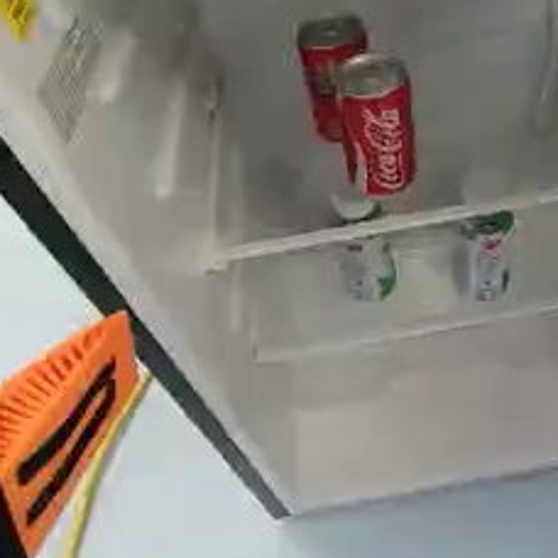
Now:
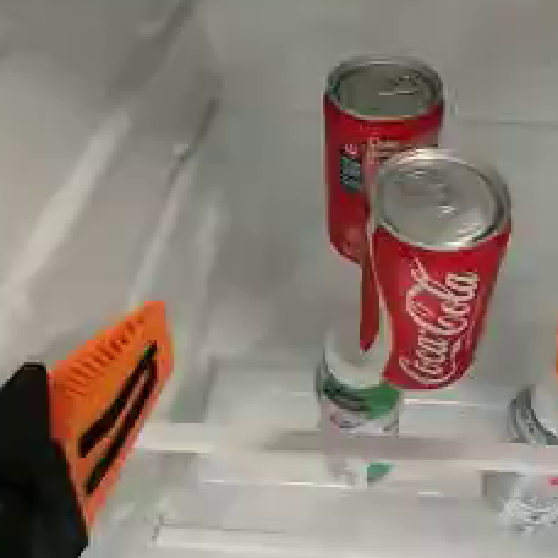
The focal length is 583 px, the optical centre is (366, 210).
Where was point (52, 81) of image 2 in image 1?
[153, 63]
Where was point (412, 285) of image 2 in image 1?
[365, 122]
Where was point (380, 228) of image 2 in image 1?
[343, 98]
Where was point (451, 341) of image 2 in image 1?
[396, 154]
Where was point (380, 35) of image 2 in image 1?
[321, 4]
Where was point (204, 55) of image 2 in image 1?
[208, 43]
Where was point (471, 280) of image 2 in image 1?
[394, 112]
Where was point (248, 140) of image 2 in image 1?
[247, 98]
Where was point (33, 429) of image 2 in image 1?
moved
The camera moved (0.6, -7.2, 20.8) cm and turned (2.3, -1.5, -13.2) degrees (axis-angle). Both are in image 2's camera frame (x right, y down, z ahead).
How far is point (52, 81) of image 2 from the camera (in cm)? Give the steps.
Same point in image 1: (153, 63)
Lens distortion: small
Without the rotation = (153, 63) rotated by (-2.3, 1.5, 13.2) degrees = (208, 47)
Parallax in x = 208 − 52 = 156 px
Pixels from centre = 208 − 366 = -158 px
Depth = (focal length × move right − pixels from centre × move ahead) / parallax = (583 × 0.6 − (-158) × 20.8) / 156 = (349.8 − (-3286.4)) / 156 = 3636.2 / 156 = 23.3 cm
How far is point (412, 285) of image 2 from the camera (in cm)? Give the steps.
Same point in image 1: (365, 122)
Lens distortion: small
Without the rotation = (365, 122) rotated by (-2.3, 1.5, 13.2) degrees = (397, 149)
Parallax in y = 149 − 285 = -136 px
Pixels from centre = 149 − 210 = -61 px
Depth = (focal length × move down − pixels from centre × move ahead) / parallax = (583 × (-7.2) − (-61) × 20.8) / (-136) = (-4197.6 − (-1268.8)) / (-136) = -2928.8 / (-136) = 21.5 cm
